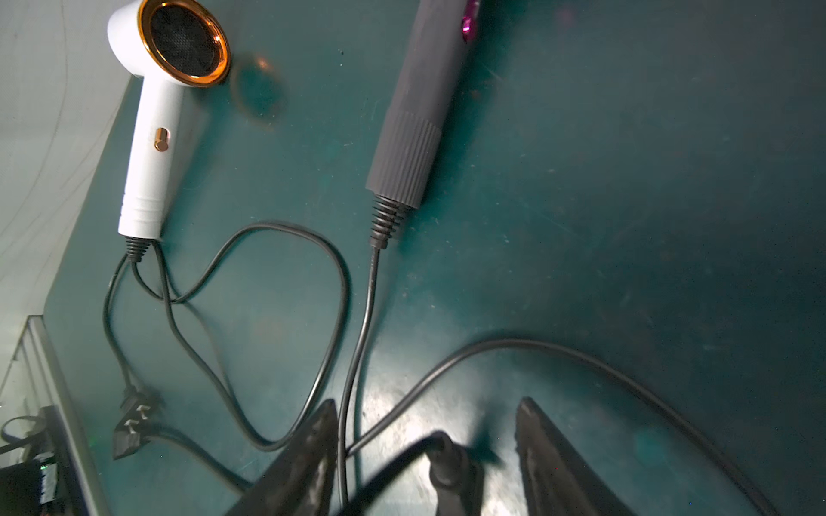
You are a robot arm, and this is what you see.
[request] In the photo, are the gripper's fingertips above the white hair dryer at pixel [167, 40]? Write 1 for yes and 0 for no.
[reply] 0.
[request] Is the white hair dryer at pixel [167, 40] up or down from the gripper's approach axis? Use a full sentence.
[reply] To aim directly at the white hair dryer at pixel [167, 40], the end effector must shift, in its own frame, up.
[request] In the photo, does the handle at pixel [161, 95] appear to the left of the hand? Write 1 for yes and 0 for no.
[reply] 1
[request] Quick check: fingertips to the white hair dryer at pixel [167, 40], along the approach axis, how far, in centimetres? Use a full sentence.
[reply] Along where the gripper points, the separation between its tips and the white hair dryer at pixel [167, 40] is 28.3 centimetres.
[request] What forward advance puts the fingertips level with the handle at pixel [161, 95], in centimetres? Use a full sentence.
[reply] The gripper's remaining advance to be level with the handle at pixel [161, 95] is 28.2 centimetres.
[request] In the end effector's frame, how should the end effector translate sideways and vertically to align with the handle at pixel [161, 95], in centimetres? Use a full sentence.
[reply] To center the handle at pixel [161, 95] on the tool axis, the gripper moves 28.4 centimetres left and 8.8 centimetres up.
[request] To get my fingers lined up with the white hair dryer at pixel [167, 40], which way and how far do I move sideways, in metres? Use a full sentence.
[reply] The left/right gap between the gripper fingers and the white hair dryer at pixel [167, 40] measures 0.260 metres left.
